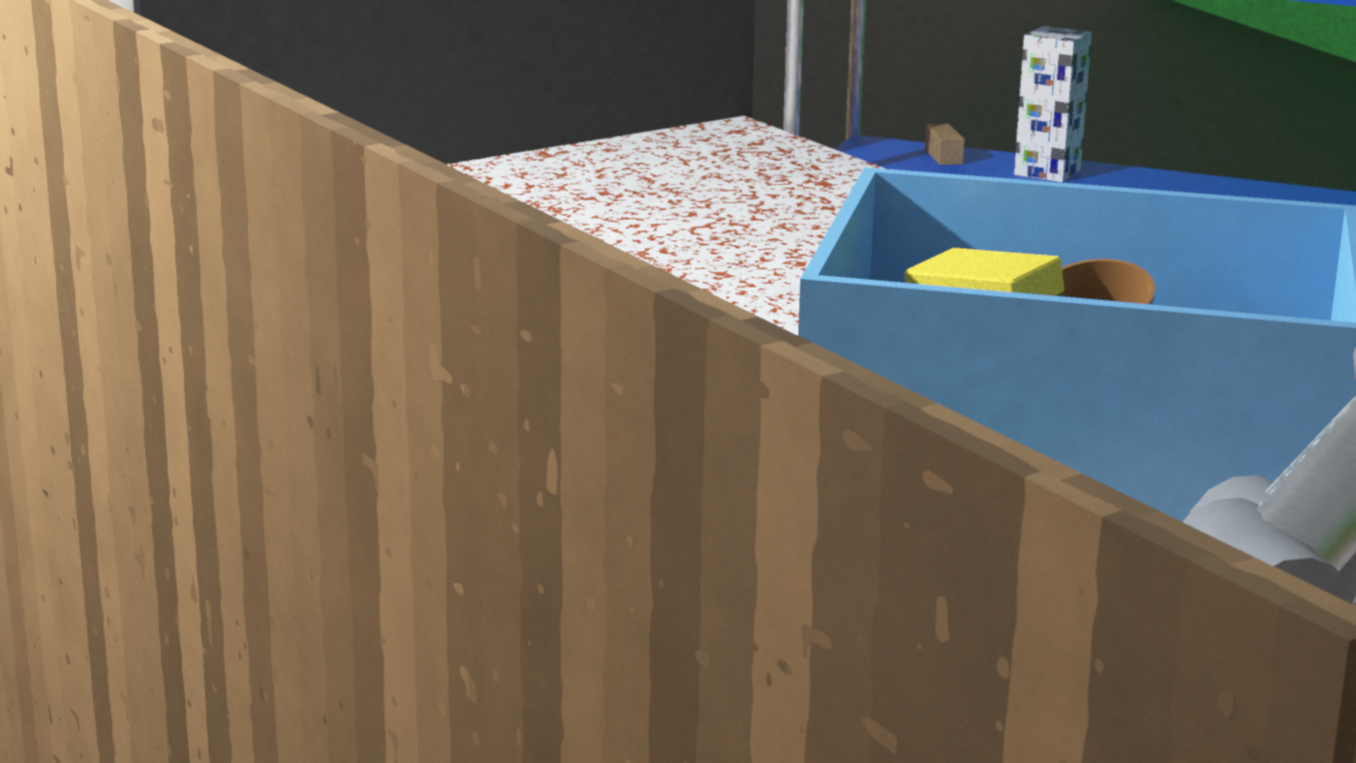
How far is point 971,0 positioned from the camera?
694.8 centimetres

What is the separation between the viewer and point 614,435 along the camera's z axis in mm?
1033

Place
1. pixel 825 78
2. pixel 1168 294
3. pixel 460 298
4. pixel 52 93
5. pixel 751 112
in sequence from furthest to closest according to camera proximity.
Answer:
1. pixel 825 78
2. pixel 751 112
3. pixel 1168 294
4. pixel 52 93
5. pixel 460 298

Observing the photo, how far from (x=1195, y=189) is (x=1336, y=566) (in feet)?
5.840

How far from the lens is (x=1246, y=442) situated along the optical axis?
160.2 centimetres

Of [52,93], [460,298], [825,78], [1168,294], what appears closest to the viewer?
[460,298]

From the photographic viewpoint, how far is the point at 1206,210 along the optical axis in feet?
6.046

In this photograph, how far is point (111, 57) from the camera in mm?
1475

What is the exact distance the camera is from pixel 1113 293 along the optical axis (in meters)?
1.800

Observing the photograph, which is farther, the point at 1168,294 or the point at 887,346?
the point at 1168,294

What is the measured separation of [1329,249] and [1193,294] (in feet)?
0.371

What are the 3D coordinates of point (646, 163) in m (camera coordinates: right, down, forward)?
(-0.037, -0.260, 2.709)

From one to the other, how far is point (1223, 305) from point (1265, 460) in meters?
0.291

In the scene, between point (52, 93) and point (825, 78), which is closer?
point (52, 93)

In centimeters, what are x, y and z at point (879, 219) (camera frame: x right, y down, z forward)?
(16.9, -13.6, 190.9)

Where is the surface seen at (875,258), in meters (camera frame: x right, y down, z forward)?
(0.166, -0.104, 1.922)

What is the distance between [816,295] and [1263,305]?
0.439m

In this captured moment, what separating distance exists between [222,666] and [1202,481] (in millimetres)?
695

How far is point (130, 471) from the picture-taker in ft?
5.266

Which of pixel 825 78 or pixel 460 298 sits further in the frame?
pixel 825 78

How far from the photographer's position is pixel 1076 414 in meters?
1.624

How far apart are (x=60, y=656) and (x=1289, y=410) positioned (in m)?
0.980

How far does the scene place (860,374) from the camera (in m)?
0.893
